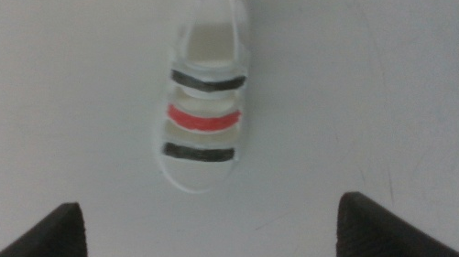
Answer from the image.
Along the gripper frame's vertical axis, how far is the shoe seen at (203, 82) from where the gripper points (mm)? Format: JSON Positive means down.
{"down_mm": -13}
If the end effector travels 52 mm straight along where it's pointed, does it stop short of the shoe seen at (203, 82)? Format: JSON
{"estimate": true}
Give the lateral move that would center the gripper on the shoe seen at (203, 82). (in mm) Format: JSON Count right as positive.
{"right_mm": -3}
